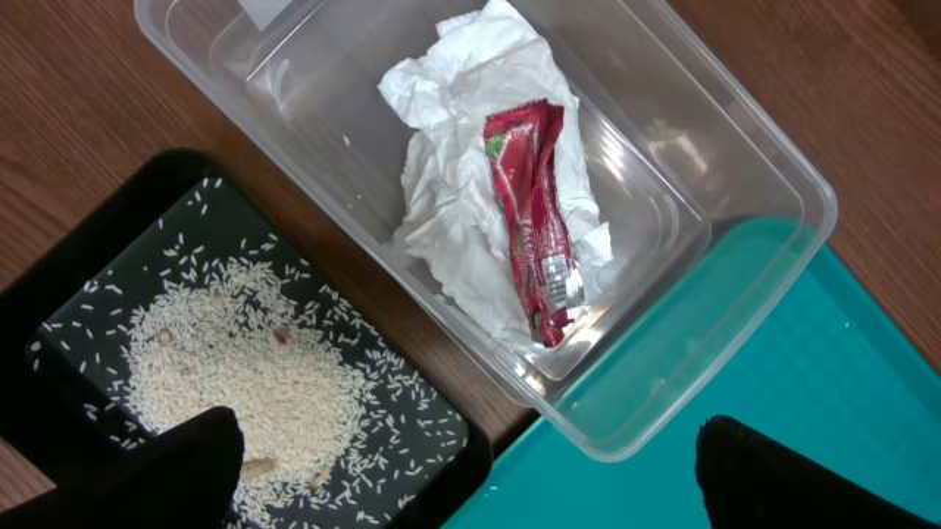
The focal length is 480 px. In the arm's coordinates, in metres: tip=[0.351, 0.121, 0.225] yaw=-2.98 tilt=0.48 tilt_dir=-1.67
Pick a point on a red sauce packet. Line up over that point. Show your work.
Red sauce packet: pixel (521, 131)
Spot straight below the gripper: (425, 319)
Offset right in the picture ≈ 0.051 m
Offset up in the picture ≈ 0.112 m
Picture right, in the arm's axes = (cos(yaw), sin(yaw)) = (cos(-2.98), sin(-2.98)) = (-0.987, -0.161)
Picture up, in the arm's axes = (-sin(yaw), cos(yaw)) = (0.161, -0.987)
Move = offset right × picture right + offset up × picture up = 0.051 × (-0.987, -0.161) + 0.112 × (0.161, -0.987) = (-0.032, -0.119) m
New position = tip + move = (0.351, 0.121) + (-0.032, -0.119) = (0.319, 0.002) m
Length of the move = √((-0.032)² + (-0.119)²) = 0.123 m
Lined up already (within 0.02 m)? 0.123 ≥ 0.02, so no
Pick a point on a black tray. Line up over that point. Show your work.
Black tray: pixel (109, 254)
Spot straight below the gripper: (425, 319)
Offset right in the picture ≈ -0.198 m
Offset up in the picture ≈ 0.040 m
Picture right, in the arm's axes = (cos(yaw), sin(yaw)) = (cos(-2.98), sin(-2.98)) = (-0.987, -0.161)
Picture up, in the arm's axes = (-sin(yaw), cos(yaw)) = (0.161, -0.987)
Move = offset right × picture right + offset up × picture up = -0.198 × (-0.987, -0.161) + 0.040 × (0.161, -0.987) = (0.202, -0.008) m
New position = tip + move = (0.351, 0.121) + (0.202, -0.008) = (0.553, 0.113) m
Length of the move = √(0.202² + (-0.008)²) = 0.202 m
Lined up already (within 0.02 m)? 0.202 ≥ 0.02, so no
